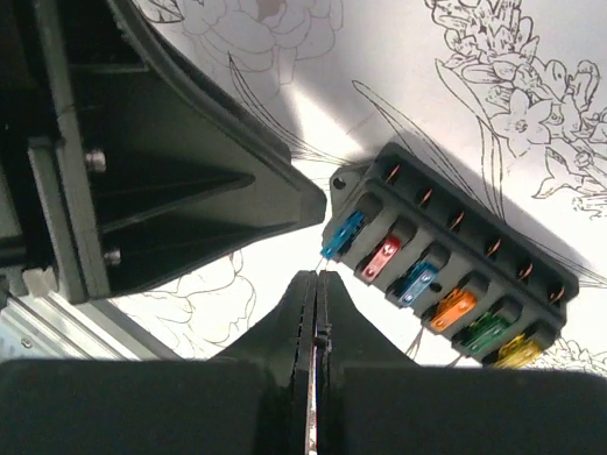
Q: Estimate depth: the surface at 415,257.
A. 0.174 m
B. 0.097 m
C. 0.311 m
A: A.
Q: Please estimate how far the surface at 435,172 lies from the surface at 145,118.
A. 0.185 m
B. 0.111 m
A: B.
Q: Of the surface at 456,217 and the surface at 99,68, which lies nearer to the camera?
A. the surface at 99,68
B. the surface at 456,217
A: A.
